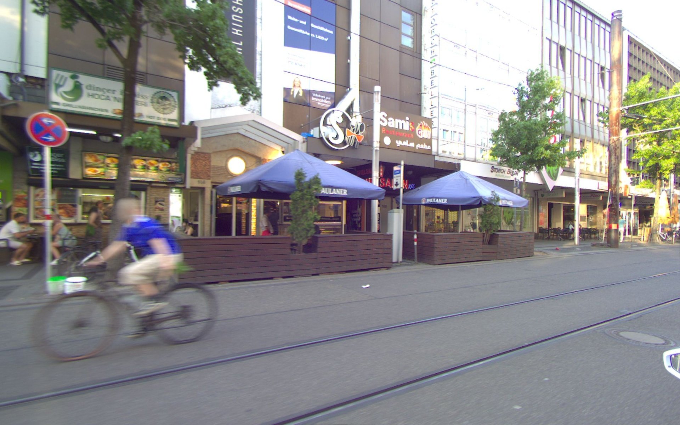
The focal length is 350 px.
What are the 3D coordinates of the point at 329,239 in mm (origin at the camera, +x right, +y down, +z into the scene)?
(-333, 624, 9137)

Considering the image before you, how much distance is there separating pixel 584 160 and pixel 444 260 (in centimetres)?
2353

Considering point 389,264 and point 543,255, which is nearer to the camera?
point 389,264

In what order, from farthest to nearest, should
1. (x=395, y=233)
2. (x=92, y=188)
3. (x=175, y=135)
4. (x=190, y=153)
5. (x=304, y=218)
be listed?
1. (x=92, y=188)
2. (x=190, y=153)
3. (x=395, y=233)
4. (x=175, y=135)
5. (x=304, y=218)

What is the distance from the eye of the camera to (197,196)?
12.8 meters

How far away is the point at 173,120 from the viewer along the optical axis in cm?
963

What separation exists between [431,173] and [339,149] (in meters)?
6.55

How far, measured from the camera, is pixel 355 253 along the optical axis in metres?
9.55

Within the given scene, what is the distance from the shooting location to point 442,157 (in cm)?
1908

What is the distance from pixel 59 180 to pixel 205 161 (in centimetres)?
416

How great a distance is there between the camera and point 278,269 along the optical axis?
842 cm

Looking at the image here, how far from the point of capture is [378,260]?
1016 centimetres

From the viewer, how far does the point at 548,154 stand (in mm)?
15273

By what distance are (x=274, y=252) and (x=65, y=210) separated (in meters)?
7.05

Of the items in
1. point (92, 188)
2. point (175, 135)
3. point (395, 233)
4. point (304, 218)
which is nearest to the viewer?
point (304, 218)

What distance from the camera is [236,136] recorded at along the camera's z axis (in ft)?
42.4

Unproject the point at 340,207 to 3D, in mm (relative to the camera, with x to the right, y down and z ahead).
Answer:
(-78, -326, 15423)

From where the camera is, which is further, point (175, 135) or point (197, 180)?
point (197, 180)

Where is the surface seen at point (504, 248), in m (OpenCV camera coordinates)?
(6.25, 1.25, 13.42)

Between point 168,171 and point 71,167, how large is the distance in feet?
8.44

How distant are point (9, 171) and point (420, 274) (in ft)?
38.4

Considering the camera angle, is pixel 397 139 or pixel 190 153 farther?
pixel 397 139

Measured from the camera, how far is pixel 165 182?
38.6 ft
